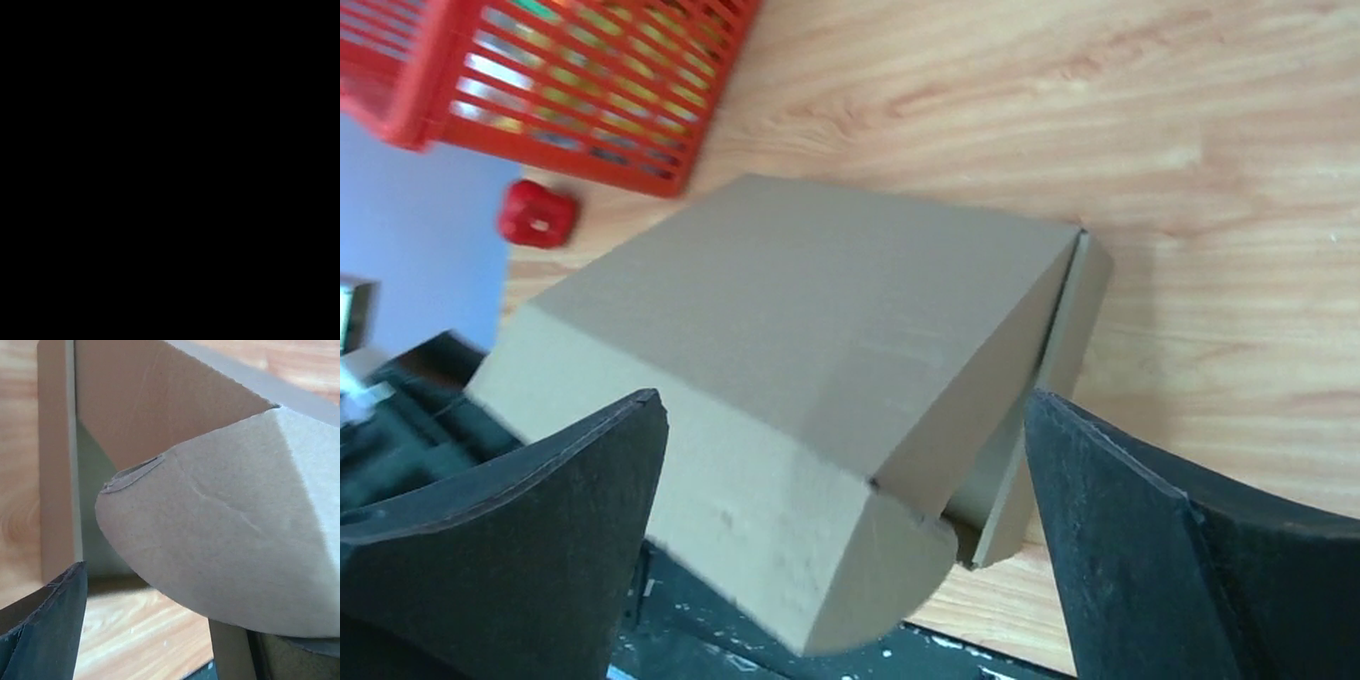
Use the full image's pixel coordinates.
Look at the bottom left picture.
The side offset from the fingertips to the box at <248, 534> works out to 24 mm right.
